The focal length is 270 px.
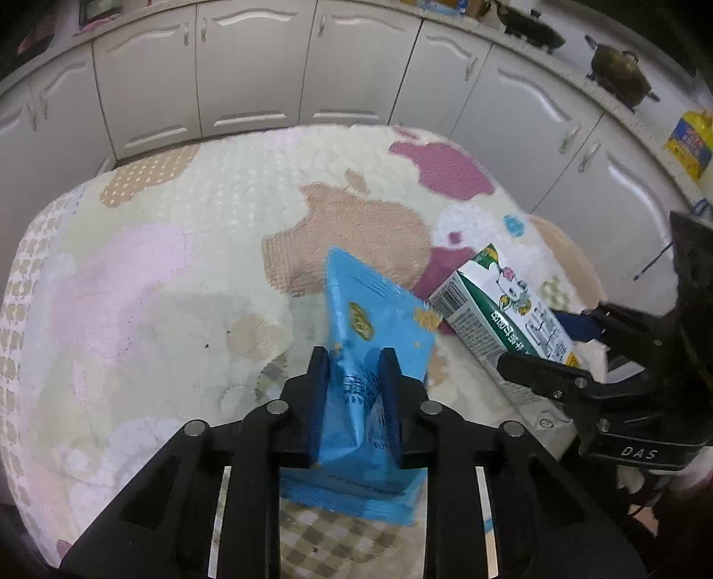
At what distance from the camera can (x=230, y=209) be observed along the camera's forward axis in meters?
0.188

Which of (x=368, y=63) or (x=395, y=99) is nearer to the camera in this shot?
(x=368, y=63)

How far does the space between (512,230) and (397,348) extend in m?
0.206

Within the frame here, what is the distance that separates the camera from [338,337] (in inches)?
4.27

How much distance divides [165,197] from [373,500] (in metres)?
0.255

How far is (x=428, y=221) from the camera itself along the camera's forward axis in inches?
8.79

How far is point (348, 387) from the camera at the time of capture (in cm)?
9.6

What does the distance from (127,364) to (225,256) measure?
0.097 m

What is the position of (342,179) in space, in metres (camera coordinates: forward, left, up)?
(0.231, 0.009, 0.100)

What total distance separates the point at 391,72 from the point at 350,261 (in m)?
1.314

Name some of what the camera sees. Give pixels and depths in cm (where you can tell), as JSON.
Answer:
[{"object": "blue snack bag", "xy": [374, 312], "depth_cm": 12.8}, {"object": "counter", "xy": [581, 89]}, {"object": "carton", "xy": [499, 303], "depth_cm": 13.7}]

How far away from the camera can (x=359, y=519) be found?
0.103m

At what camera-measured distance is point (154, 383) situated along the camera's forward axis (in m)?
0.118

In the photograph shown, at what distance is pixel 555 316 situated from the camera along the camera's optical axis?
0.490 feet

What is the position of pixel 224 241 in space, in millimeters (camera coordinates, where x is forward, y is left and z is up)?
(173, 89, 35)

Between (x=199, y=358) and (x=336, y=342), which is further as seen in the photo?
(x=199, y=358)

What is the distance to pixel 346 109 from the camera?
3.628 feet

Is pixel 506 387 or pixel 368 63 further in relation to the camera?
pixel 368 63
